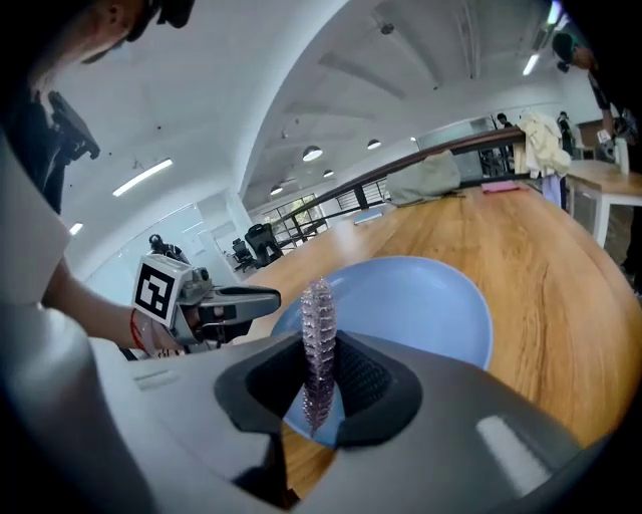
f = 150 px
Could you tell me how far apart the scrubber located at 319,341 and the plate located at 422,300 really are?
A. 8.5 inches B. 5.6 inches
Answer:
B. 5.6 inches
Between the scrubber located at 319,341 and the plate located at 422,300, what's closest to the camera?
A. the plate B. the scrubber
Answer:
B. the scrubber
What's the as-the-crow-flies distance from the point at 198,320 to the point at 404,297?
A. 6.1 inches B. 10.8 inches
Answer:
B. 10.8 inches
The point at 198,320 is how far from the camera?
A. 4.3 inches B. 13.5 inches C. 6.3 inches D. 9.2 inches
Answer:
C. 6.3 inches
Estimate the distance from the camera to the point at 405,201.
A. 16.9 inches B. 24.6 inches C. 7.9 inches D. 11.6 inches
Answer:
B. 24.6 inches
